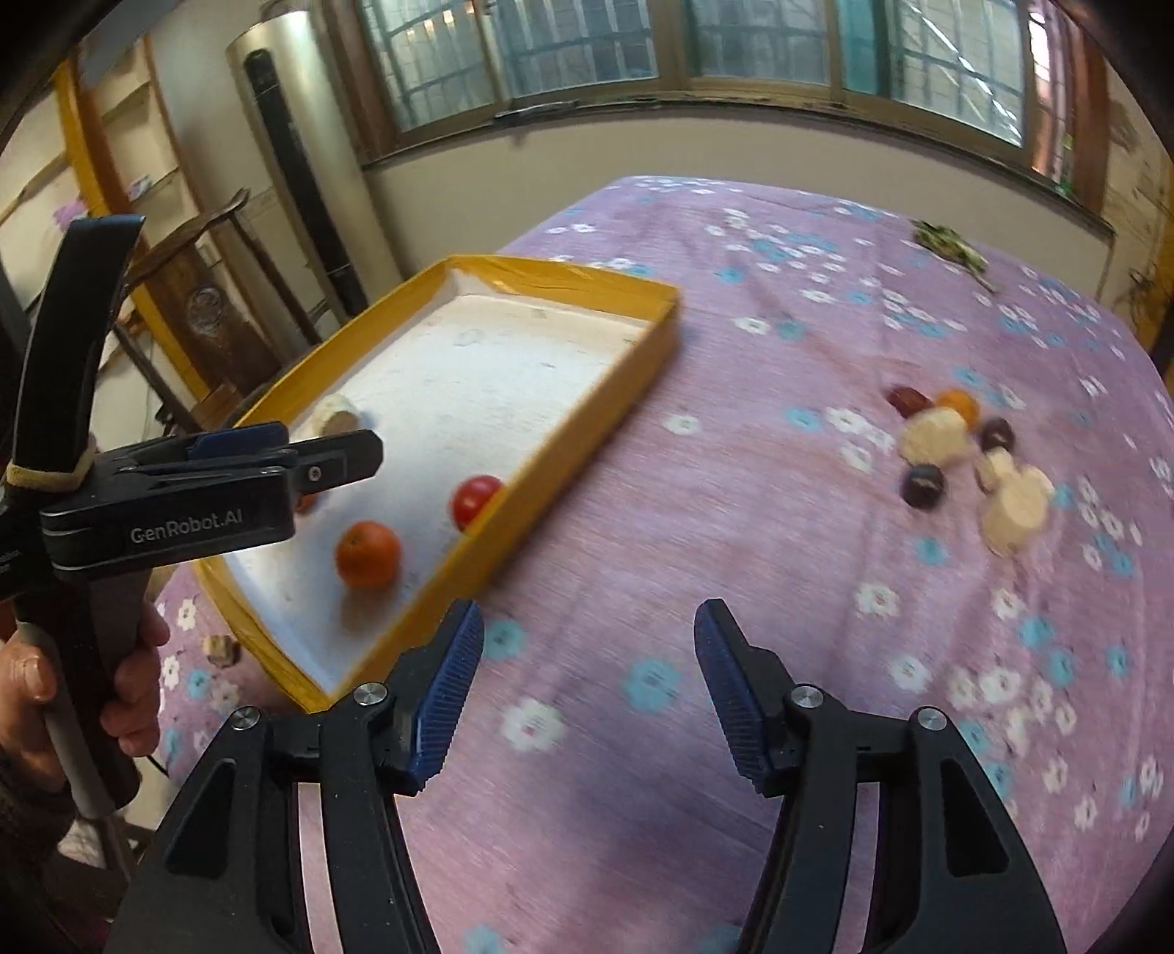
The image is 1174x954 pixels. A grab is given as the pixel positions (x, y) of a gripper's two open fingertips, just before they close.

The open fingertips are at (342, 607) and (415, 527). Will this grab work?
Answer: Yes

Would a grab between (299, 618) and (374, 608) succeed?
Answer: No

